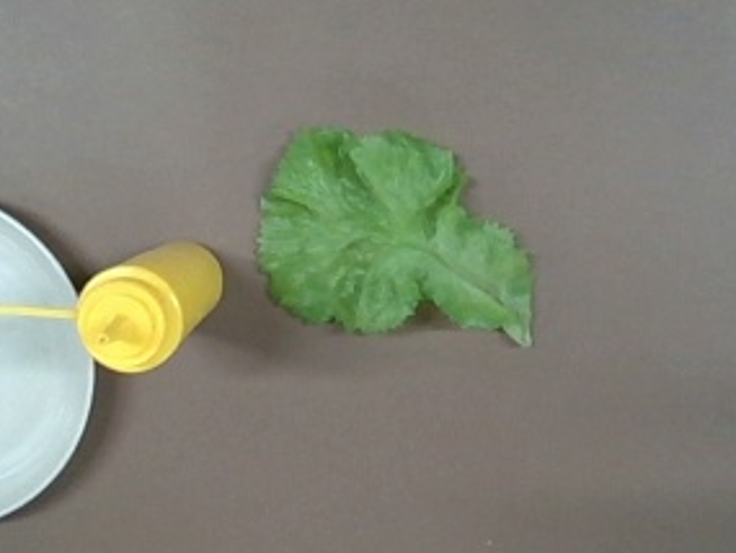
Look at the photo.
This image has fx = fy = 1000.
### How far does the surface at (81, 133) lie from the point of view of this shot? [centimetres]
56.3

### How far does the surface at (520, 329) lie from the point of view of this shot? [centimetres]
56.4

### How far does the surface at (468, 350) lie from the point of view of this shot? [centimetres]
57.6

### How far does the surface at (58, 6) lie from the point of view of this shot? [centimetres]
55.6

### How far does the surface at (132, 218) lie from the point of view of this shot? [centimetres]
56.9

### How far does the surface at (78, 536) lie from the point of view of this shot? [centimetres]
59.0

